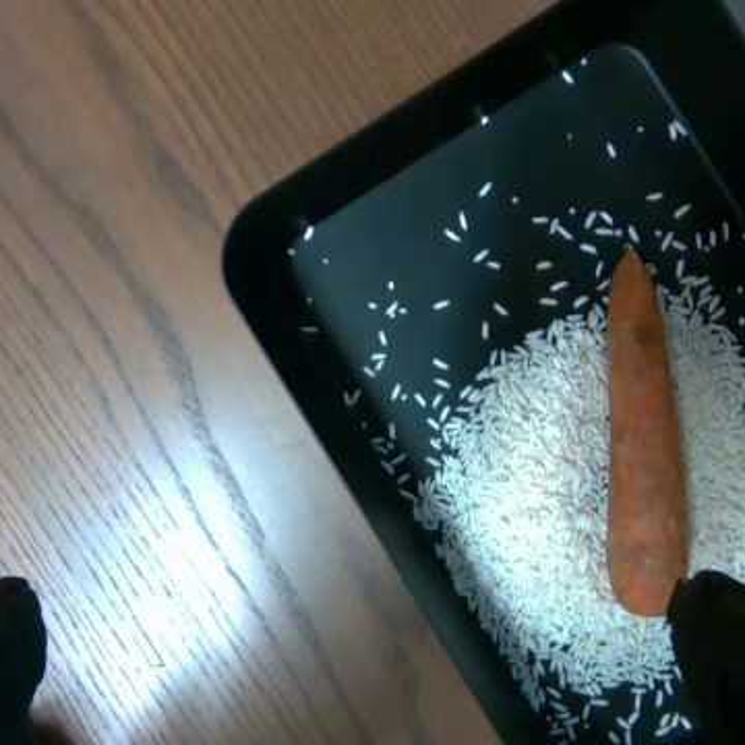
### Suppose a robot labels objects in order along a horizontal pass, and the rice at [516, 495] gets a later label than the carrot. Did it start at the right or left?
right

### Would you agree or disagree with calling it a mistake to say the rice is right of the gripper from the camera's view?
disagree

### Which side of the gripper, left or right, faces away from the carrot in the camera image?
left

